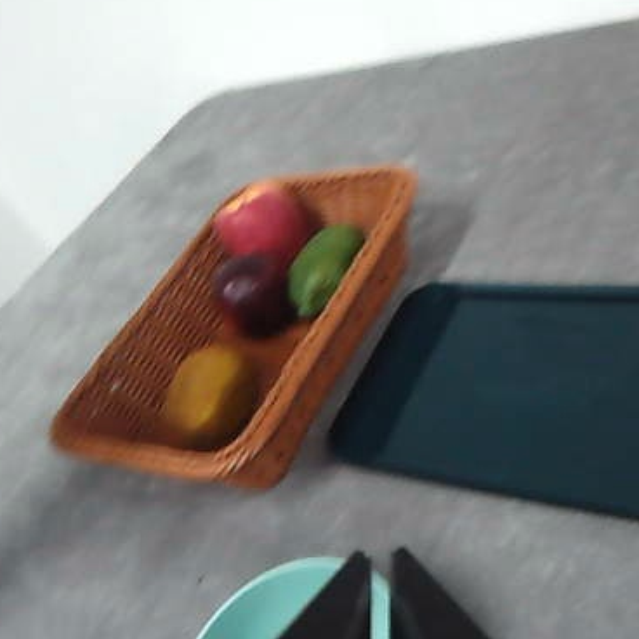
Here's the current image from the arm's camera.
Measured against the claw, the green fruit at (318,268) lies left.
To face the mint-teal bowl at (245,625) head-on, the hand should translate 66mm to the left and 180mm down.
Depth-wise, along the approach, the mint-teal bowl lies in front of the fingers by 218mm.
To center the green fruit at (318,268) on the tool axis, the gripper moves 41mm to the left and 49mm down.
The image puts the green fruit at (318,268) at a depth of 552mm.
